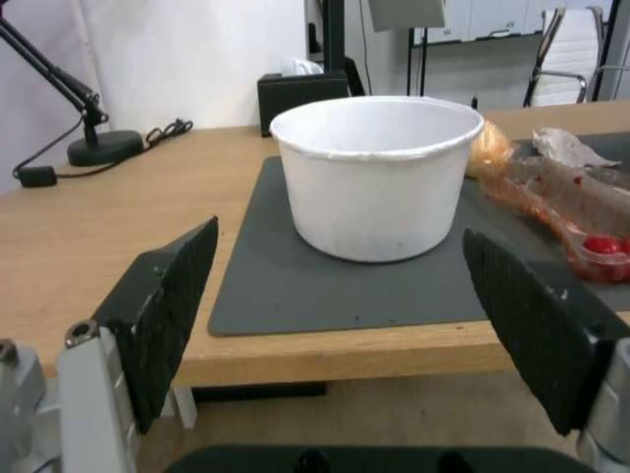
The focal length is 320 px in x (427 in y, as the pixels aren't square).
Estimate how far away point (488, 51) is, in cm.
284.1
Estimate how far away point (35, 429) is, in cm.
6.9
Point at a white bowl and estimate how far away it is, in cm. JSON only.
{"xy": [377, 175], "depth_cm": 26.7}
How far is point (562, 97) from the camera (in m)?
2.021
